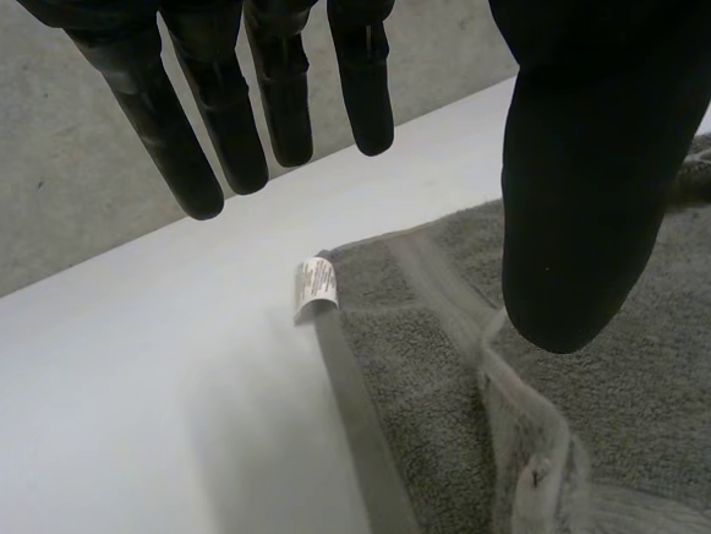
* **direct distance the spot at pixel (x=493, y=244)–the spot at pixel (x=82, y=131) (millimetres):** 480
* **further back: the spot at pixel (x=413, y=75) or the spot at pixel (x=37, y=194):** spot at pixel (x=413, y=75)
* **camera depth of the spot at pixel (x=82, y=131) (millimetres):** 551
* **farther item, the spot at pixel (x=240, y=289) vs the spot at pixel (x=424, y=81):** spot at pixel (x=424, y=81)
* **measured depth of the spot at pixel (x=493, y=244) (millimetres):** 344
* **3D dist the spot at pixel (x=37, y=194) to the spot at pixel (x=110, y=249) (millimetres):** 98
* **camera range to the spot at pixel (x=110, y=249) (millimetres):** 603
